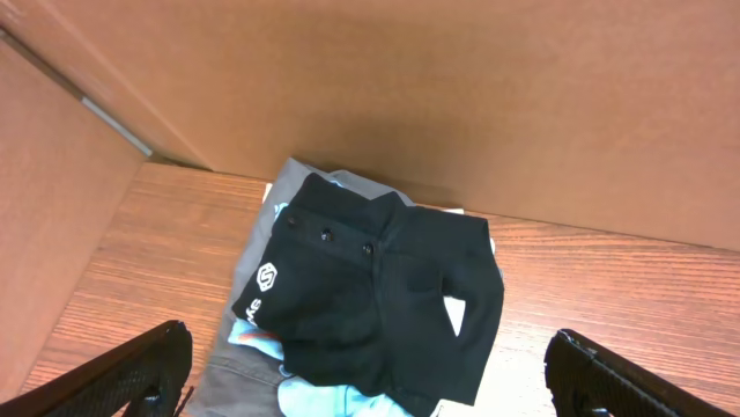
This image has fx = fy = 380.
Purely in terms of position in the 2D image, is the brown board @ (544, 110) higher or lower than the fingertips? Higher
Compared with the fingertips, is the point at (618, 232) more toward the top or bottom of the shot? Top
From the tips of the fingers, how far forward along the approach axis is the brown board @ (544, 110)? 0.232 metres
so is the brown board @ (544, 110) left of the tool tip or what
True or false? False
